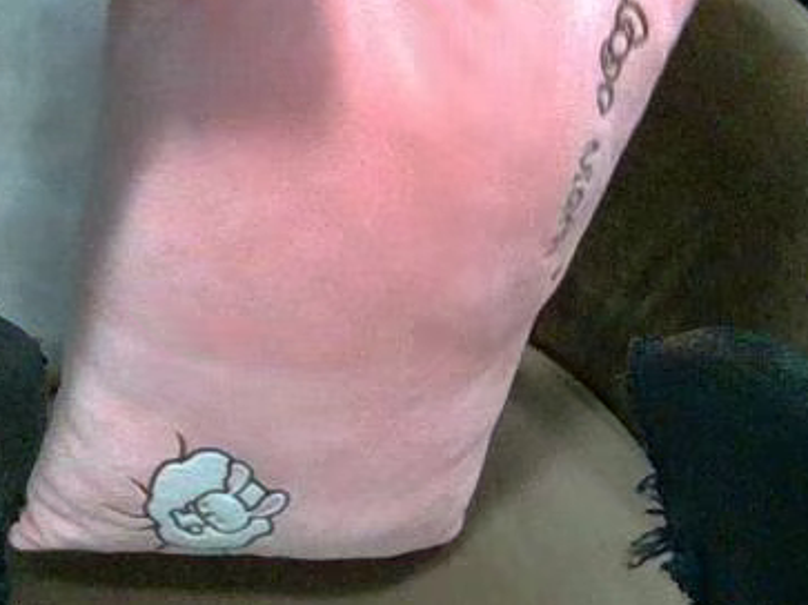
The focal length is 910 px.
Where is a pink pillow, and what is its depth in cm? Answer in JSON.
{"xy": [337, 190], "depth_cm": 41.2}
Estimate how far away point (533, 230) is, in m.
0.443
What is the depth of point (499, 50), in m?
0.404
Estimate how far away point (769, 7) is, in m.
0.628
